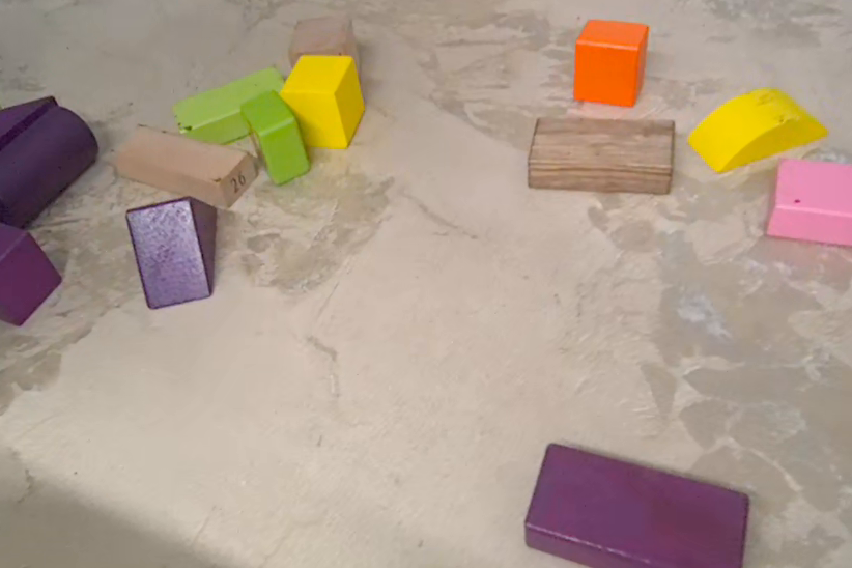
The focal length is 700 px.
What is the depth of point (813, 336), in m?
0.248
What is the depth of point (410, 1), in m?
0.431
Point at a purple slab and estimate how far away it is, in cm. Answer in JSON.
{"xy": [642, 524], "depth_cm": 20.2}
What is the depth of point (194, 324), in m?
0.298
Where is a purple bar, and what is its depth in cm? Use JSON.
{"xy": [172, 230], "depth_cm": 30.1}
